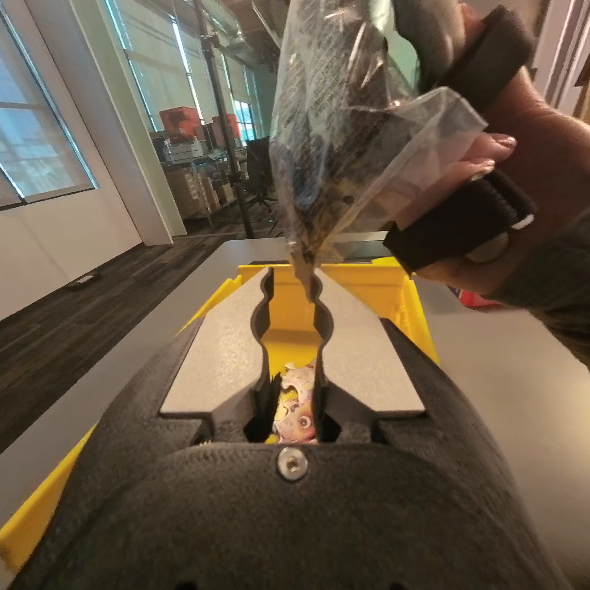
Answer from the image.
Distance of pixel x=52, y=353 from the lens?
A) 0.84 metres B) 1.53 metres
B)
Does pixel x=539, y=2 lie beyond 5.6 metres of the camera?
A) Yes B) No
B)
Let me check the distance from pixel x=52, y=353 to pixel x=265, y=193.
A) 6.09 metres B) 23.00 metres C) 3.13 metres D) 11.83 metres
C)
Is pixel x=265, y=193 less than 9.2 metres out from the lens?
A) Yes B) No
A)
